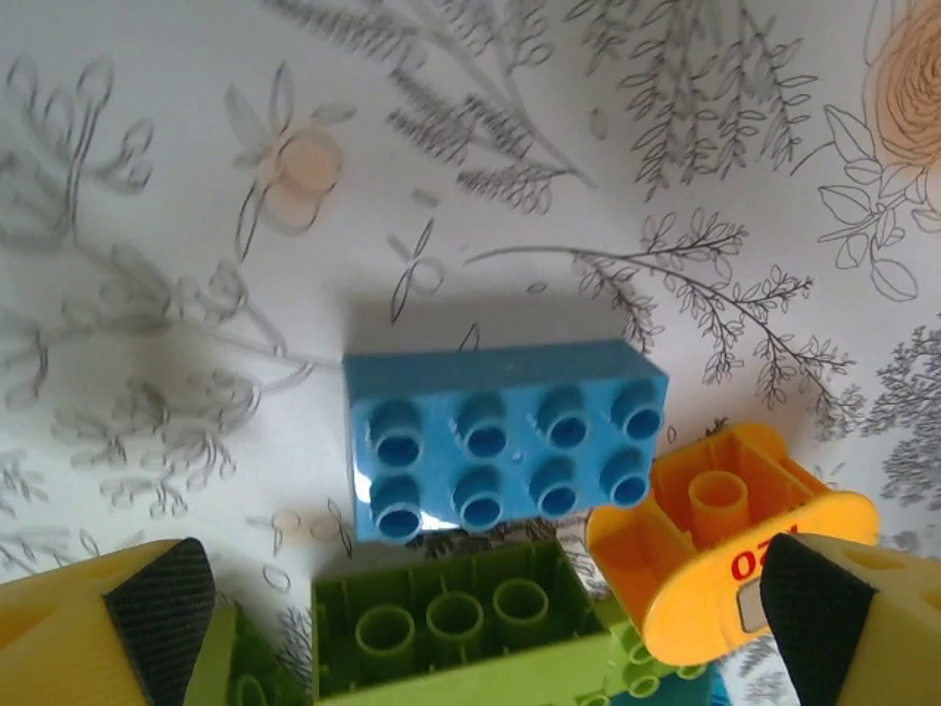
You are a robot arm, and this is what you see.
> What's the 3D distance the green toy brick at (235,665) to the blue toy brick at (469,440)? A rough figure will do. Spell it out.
seventy-five millimetres
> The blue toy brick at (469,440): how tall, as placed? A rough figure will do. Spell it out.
twenty-four millimetres
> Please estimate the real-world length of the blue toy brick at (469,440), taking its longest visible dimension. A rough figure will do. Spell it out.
fifty-nine millimetres
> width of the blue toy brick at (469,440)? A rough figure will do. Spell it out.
thirty-five millimetres
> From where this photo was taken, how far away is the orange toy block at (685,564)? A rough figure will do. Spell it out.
one hundred twenty-three millimetres
